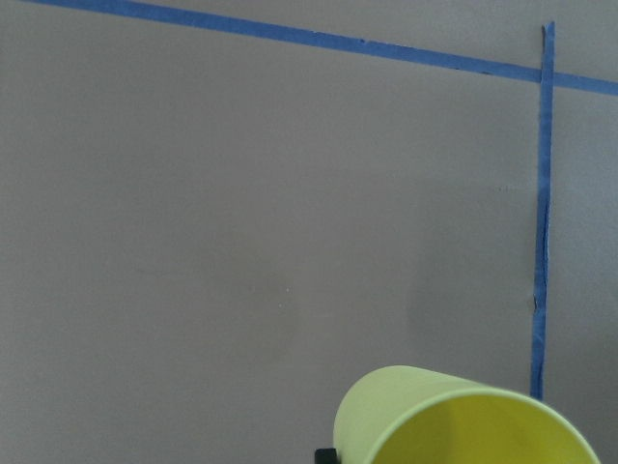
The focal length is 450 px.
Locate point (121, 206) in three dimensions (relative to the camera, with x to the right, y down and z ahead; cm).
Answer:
(-10.9, -1.6, 25.9)

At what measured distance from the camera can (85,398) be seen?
0.25 metres

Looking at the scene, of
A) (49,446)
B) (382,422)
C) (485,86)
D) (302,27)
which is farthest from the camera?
(485,86)

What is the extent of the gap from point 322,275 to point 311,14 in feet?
0.54

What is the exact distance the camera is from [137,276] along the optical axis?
0.850ft

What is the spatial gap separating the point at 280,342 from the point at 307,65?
0.569 ft

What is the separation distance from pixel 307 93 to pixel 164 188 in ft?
0.35

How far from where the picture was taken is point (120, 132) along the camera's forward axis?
0.857 ft

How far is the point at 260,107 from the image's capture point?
10.90 inches

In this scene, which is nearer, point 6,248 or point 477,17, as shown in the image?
point 6,248

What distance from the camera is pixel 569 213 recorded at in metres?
0.31

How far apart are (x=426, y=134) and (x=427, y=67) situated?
46 mm

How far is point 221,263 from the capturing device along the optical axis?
26.8cm

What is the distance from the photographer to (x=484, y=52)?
0.31 m

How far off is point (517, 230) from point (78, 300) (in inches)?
10.97

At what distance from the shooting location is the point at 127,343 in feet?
0.84

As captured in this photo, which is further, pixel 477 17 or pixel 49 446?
pixel 477 17

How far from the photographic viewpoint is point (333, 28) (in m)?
0.29

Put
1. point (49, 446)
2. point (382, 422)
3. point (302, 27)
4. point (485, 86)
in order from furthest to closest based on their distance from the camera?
point (485, 86) > point (302, 27) > point (49, 446) > point (382, 422)

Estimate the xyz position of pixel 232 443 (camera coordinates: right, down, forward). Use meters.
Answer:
(-0.045, 0.122, 0.264)

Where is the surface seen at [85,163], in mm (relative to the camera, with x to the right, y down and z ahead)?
(-128, -40, 257)

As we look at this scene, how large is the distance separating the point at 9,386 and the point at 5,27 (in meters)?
0.20

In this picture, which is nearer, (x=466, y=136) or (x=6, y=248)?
(x=6, y=248)
